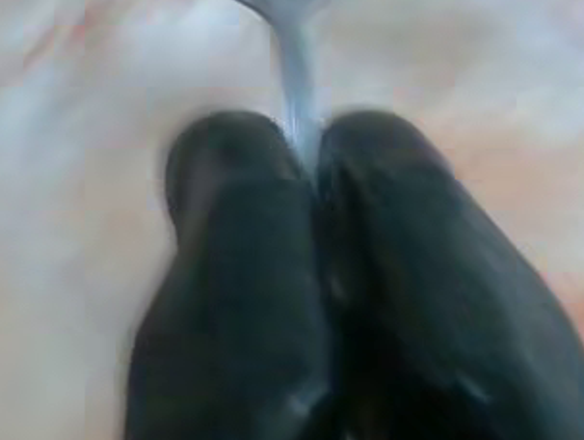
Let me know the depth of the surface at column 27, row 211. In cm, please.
21.0
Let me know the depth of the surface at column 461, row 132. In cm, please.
30.6
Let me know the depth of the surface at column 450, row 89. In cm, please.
32.9
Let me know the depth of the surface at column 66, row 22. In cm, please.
29.1
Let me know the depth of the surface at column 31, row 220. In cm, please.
20.7
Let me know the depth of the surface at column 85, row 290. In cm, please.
19.4
